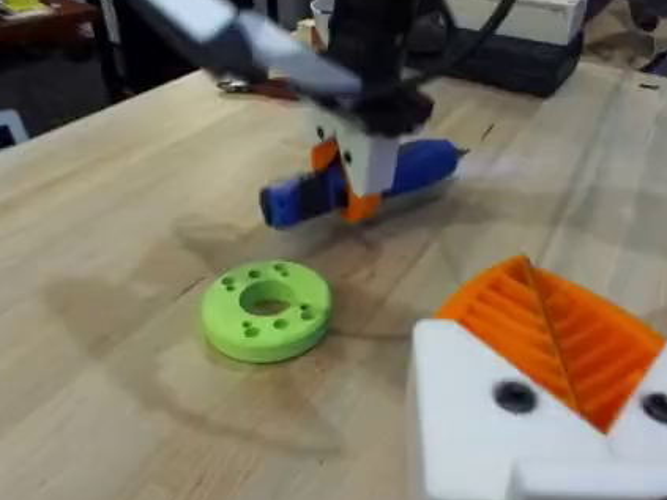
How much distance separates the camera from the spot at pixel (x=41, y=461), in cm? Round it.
33 cm.

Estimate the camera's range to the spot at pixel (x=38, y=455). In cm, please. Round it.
33 cm.

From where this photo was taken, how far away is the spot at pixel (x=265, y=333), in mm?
376 mm.

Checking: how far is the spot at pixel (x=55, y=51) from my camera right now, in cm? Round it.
380 cm.

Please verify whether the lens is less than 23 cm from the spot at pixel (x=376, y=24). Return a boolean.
False

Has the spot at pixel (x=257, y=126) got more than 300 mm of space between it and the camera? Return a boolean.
True

